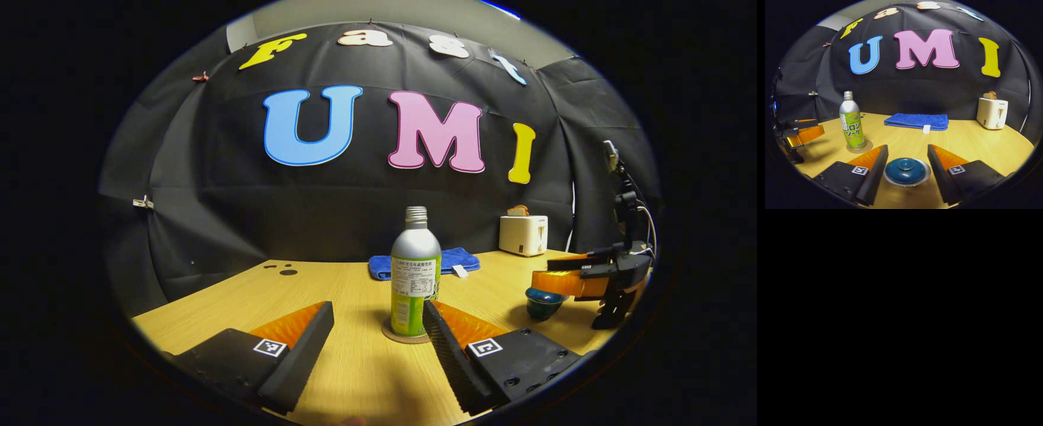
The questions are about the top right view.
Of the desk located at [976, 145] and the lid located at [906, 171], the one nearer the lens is the lid.
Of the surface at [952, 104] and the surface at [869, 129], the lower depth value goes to the surface at [869, 129].
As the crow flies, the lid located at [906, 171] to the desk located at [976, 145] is 28.2 centimetres.
